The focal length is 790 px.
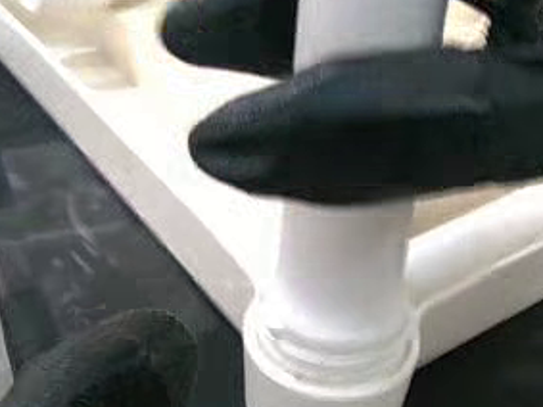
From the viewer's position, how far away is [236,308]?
26.9 centimetres

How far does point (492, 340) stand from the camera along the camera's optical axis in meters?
0.286

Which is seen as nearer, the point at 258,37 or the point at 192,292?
the point at 258,37

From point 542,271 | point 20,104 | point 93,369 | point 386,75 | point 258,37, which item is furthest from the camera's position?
point 20,104

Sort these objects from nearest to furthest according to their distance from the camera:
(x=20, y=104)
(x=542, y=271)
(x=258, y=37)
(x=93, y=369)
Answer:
(x=93, y=369) < (x=258, y=37) < (x=542, y=271) < (x=20, y=104)

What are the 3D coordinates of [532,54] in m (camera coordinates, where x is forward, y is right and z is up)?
(0.154, 0.052, 0.030)

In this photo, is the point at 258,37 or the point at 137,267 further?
the point at 137,267

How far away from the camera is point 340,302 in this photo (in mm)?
208

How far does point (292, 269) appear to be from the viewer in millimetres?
210

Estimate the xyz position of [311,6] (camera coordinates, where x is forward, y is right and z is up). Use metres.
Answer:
(0.176, 0.009, 0.043)

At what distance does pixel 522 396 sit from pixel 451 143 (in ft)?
0.492

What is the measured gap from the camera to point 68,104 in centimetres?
37.3

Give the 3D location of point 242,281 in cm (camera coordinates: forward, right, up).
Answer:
(26.1, -0.9, -2.6)

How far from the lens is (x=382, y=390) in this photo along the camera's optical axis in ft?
0.719

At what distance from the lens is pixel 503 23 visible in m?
0.175

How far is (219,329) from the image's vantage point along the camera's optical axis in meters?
0.281

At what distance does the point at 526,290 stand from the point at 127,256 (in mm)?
154

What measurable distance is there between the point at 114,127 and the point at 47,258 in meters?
0.060

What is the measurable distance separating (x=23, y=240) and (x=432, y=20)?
20.4cm

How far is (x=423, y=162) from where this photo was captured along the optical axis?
15.5 centimetres

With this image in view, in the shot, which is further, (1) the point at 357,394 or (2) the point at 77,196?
(2) the point at 77,196

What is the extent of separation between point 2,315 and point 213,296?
0.073m

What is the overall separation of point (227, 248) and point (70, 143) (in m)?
0.143
